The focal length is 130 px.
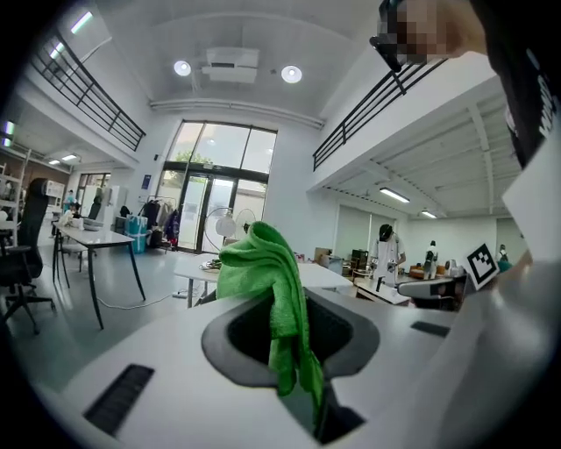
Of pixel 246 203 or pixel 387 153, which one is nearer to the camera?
pixel 387 153

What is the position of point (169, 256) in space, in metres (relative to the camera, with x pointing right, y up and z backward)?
(-3.055, -0.910, -2.903)

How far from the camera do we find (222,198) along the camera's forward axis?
12.685ft

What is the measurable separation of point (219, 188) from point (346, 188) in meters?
4.040

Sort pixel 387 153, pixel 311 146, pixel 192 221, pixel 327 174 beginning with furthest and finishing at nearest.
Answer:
1. pixel 311 146
2. pixel 192 221
3. pixel 327 174
4. pixel 387 153

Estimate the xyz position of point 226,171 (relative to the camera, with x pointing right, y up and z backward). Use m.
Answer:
(-1.766, 1.641, -3.868)

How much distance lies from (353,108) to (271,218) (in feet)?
11.926

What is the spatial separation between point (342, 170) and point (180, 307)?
3.410m

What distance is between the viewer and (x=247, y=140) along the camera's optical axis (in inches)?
161.61

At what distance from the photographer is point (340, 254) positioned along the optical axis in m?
4.410

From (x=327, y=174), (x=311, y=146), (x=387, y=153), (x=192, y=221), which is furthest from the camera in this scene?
(x=311, y=146)

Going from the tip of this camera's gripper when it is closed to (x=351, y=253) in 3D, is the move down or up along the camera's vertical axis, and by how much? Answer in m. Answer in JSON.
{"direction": "down", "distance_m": 1.094}

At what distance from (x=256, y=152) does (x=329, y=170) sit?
2.683 metres

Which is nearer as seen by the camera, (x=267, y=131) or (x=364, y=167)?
(x=364, y=167)

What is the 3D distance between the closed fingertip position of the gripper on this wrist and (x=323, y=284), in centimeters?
82.9

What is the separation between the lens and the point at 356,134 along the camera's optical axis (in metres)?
1.966

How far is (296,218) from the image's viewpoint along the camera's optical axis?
4061 millimetres

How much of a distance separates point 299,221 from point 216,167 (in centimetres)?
315.6

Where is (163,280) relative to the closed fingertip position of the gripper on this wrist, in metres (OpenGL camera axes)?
(-1.990, -0.903, -1.559)

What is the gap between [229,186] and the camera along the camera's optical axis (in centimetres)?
392.8

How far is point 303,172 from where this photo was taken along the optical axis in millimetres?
4144

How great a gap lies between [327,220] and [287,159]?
94.56 inches

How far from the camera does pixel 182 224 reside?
3556 mm

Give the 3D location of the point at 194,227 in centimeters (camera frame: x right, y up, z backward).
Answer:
(-270.5, -13.9, -363.4)

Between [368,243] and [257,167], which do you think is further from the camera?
[368,243]

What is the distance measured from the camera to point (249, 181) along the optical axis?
13.447 feet

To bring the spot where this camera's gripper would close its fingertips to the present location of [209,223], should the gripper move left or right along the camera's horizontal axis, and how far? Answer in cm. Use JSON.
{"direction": "left", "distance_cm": 222.0}
